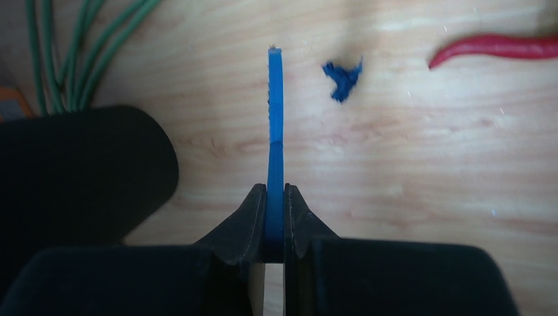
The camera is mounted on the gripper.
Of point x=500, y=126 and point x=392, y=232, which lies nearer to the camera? point x=500, y=126
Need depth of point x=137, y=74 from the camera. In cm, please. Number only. 43.3
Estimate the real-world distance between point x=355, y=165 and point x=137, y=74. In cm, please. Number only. 33.9
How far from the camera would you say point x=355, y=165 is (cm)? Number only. 35.8
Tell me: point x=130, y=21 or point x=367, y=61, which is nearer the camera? point x=367, y=61
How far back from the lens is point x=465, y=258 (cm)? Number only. 3.3
